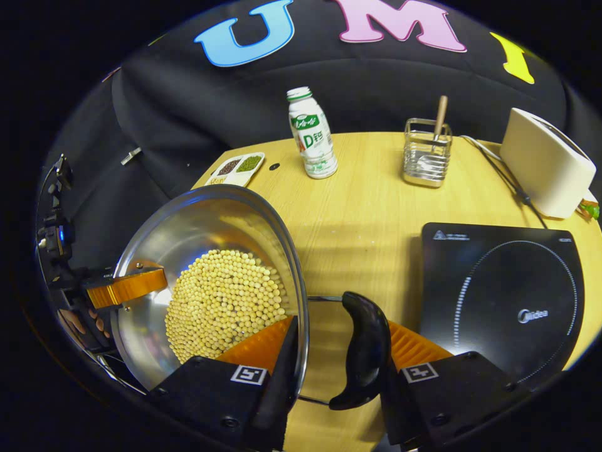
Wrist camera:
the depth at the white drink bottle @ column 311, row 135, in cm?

30.9 cm

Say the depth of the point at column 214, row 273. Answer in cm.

23.2 cm

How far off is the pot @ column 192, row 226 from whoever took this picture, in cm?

23.4 cm

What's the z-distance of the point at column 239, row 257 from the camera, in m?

0.233 m

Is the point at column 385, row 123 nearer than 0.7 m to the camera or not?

yes

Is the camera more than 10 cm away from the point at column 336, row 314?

yes

